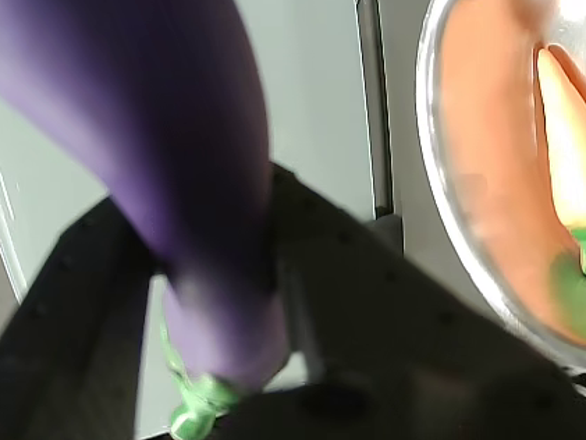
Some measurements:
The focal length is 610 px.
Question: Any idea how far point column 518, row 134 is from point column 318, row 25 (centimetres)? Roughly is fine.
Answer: 24 centimetres.

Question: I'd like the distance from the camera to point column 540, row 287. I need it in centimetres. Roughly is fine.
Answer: 33 centimetres.

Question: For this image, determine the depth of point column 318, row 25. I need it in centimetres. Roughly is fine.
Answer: 53 centimetres.

